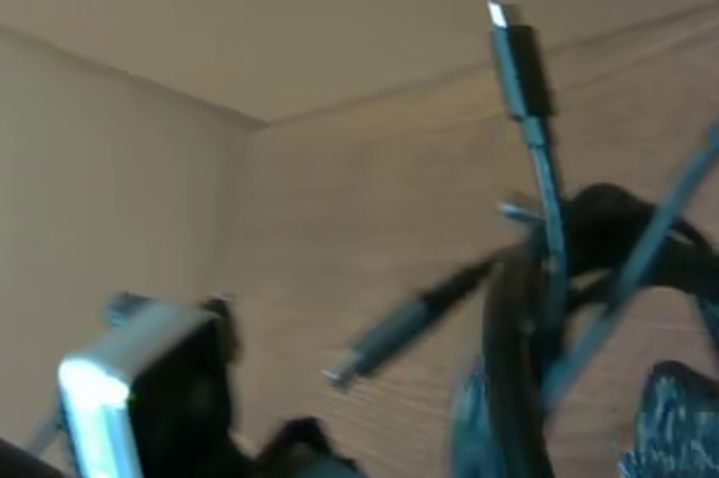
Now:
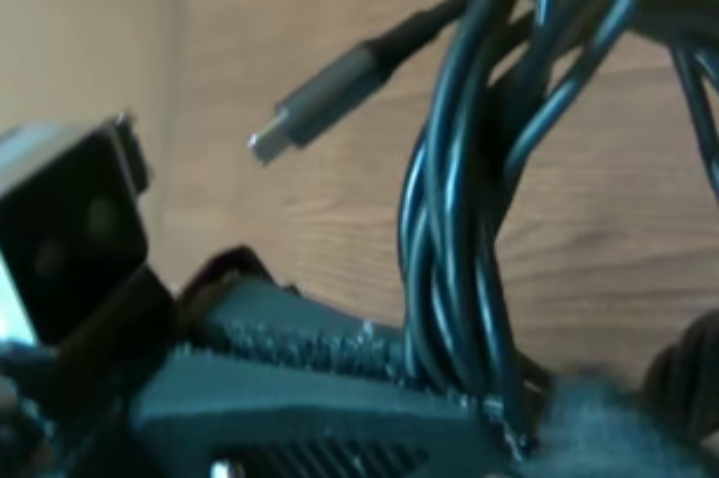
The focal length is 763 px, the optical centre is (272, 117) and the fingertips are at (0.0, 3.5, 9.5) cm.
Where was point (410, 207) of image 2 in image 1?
[457, 430]
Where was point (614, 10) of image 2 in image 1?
[631, 271]
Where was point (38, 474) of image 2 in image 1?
out of view
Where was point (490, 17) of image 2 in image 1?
[519, 278]
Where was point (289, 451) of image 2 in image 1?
out of view
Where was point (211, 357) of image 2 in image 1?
out of view
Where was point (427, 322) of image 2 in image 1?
out of view
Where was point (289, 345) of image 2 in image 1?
out of view
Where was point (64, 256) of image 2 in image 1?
[172, 429]
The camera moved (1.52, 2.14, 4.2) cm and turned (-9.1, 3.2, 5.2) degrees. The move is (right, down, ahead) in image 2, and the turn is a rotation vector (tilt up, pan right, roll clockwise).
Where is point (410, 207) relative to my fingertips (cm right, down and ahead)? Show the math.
Same point in image 1: (457, 430)
Lens distortion: small
With the camera's turn undone = (457, 430) rotated by (9.1, -3.2, -5.2) degrees = (425, 279)
Shift in y = 279 - 207 = 72 px
Pixels from centre = 279 - 117 = 162 px
Depth = (focal length · move down - pixels from centre · move ahead) / shift = (763 · 2.14 - 162 · 4.2) / 72 = (1632.82 - 680.4) / 72 = 952.42 / 72 = 13.2 cm
Right of the camera = (x - centre x) · depth / focal length = (410 - 272) · 13.2 / 763 = 2.4 cm
Down from the camera = (y - centre y) · depth / focal length = (207 - 117) · 13.2 / 763 = 1.6 cm
Offset = (right, down, depth) - fingertips = (2.4, 1.6, 13.2) - (0.0, 3.5, 9.5) = (2.4, -1.9, 3.7) cm
Would the fingertips close on that exact spot? no
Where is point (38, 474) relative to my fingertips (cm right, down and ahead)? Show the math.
Same point in image 1: out of view, so can't triangulate
Depth ≈ 17.0 cm
Right of the camera = (x - centre x) · depth / focal length = (38 - 272) · 17.0 / 763 = -5.2 cm
Down from the camera = (y - centre y) · depth / focal length = (474 - 117) · 17.0 / 763 = 8.0 cm
Offset = (right, down, depth) - fingertips = (-5.2, 8.0, 17.0) - (0.0, 3.5, 9.5) = (-5.2, 4.5, 7.5) cm
Would the fingertips close on that exact spot? no
